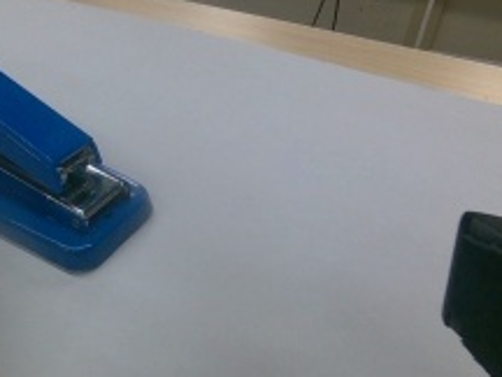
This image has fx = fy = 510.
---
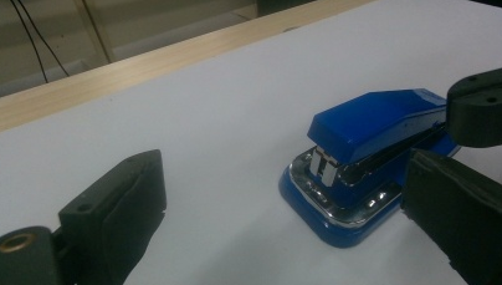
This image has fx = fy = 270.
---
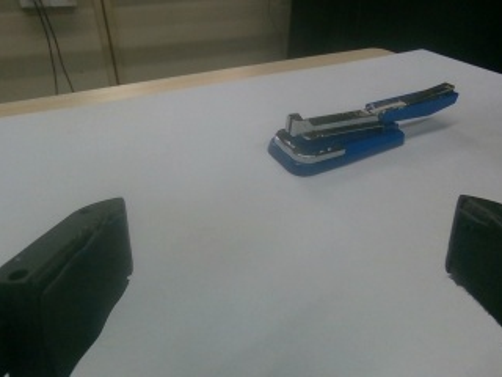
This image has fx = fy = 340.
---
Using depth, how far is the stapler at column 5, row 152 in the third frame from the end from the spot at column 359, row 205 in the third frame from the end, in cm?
15.0

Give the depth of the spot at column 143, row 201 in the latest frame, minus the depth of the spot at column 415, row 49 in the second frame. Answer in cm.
-4.6

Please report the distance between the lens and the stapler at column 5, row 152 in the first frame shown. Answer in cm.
18.5

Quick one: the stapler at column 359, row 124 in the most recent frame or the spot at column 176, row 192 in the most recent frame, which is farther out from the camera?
stapler at column 359, row 124 in the most recent frame

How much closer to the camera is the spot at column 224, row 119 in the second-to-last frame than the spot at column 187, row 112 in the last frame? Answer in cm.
15.5

